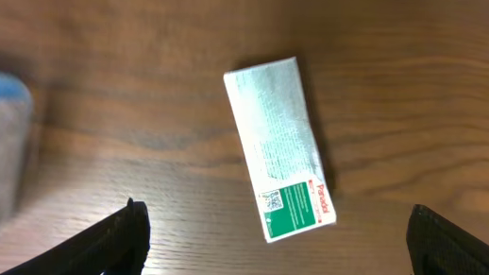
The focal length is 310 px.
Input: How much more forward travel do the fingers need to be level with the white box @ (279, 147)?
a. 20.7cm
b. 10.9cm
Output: b.
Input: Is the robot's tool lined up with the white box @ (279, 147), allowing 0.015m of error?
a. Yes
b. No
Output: b.
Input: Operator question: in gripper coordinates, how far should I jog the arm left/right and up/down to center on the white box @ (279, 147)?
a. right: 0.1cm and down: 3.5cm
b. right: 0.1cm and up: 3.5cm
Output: a.
